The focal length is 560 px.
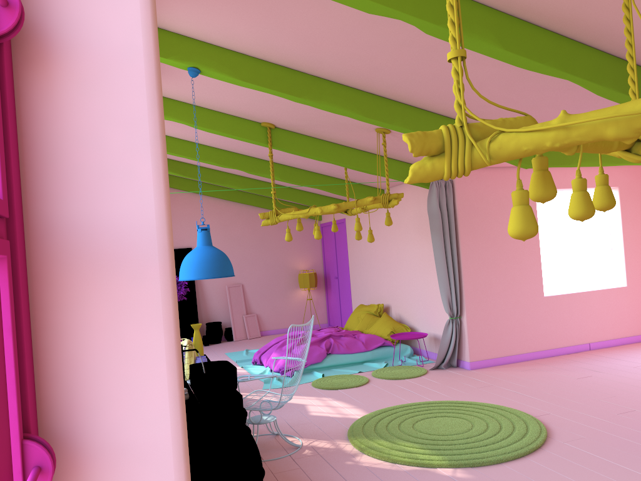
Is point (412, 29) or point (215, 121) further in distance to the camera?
point (215, 121)

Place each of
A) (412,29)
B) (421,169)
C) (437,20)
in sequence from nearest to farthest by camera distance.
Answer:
(421,169)
(437,20)
(412,29)

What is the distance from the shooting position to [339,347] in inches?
355

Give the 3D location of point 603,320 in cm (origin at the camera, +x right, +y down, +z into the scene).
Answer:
(451, 117, 886)

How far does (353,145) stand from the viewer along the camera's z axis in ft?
25.6

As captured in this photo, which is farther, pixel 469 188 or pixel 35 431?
pixel 469 188

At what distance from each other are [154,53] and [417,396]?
257 inches

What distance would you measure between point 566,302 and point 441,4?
20.5 feet

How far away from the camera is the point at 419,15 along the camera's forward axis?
145 inches

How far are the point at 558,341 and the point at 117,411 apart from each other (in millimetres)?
8801

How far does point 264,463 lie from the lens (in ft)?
16.4

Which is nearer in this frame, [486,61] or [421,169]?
[421,169]

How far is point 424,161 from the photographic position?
2031 mm

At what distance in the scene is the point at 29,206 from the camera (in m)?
0.77

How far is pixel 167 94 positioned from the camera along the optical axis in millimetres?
6960

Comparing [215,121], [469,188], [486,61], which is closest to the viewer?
[486,61]

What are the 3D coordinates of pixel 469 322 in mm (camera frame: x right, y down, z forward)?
(2156, 1101, 8050)

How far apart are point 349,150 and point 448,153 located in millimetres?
6016

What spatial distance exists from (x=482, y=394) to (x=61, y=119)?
21.8 feet

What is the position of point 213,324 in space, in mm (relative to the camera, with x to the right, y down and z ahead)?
(-2384, 1723, 12398)

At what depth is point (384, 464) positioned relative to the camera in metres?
4.77

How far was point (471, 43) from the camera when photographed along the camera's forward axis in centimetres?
390

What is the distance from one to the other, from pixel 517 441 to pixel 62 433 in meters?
4.90
